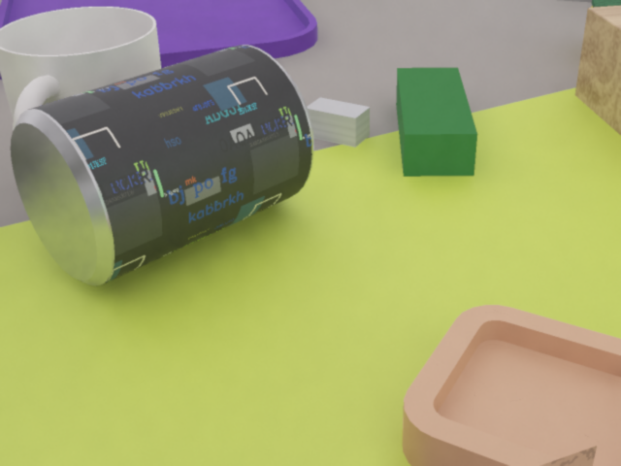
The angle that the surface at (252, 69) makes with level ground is 23 degrees.
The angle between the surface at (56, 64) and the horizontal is 90 degrees.
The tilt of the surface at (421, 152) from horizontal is 90 degrees.
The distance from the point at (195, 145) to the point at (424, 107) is 154mm.
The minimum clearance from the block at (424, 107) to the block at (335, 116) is 16mm.
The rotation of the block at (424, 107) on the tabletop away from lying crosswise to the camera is 87 degrees.
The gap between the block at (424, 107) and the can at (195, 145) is 57mm.
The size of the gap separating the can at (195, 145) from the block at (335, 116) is 55mm.
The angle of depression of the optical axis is 31 degrees.
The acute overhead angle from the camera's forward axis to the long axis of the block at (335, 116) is 59 degrees.
